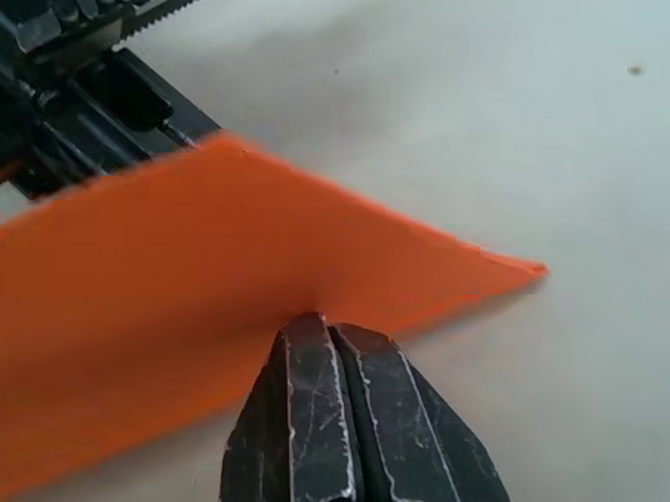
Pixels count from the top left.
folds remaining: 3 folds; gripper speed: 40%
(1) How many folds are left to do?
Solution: There are 3 folds left to do.
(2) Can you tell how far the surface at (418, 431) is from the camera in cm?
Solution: Approx. 6.6 centimeters
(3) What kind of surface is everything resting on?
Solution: A plain, pale surface
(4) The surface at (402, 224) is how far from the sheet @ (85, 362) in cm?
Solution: Approx. 5.2 centimeters
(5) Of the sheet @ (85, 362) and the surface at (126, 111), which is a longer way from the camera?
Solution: The surface at (126, 111)
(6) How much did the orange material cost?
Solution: I can't tell its cost from the photo.
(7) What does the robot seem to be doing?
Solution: Handling or folding a piece of cloth
